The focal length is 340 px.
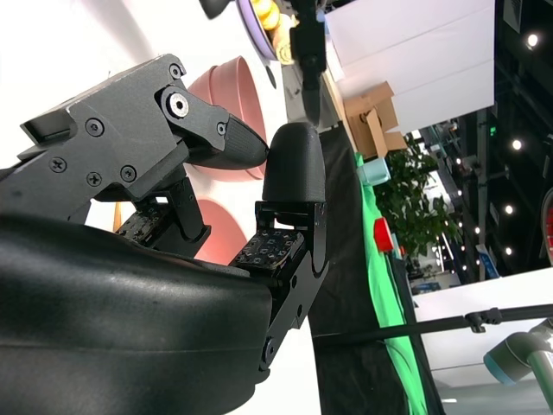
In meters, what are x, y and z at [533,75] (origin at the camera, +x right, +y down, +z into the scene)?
(2.621, -1.380, 3.463)

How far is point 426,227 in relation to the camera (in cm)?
369.4

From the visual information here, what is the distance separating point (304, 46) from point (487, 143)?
16.209ft

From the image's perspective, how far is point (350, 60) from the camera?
6.751 feet

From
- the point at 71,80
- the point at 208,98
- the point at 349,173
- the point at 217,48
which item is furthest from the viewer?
the point at 349,173

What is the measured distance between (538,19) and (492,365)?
3477 mm

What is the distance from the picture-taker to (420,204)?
377.5 cm

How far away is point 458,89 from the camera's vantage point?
2.229m

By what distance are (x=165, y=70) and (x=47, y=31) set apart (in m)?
0.212

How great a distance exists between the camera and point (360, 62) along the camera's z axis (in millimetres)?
2073

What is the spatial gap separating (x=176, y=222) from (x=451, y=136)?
4904 mm

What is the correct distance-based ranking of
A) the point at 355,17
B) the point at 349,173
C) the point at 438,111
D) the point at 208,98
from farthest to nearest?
the point at 438,111
the point at 355,17
the point at 349,173
the point at 208,98

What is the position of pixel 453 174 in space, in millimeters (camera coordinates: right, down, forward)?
(2383, -485, 4631)

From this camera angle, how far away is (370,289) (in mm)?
839

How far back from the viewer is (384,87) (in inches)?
84.65

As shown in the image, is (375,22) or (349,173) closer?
(349,173)

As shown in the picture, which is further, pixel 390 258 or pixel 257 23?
pixel 390 258

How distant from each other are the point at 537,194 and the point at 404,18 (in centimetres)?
353.7

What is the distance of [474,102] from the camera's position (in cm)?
230.9

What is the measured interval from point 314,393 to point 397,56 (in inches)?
81.41

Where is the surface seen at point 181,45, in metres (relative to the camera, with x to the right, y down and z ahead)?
(-0.121, -0.206, 0.423)

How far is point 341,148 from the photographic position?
113.6cm
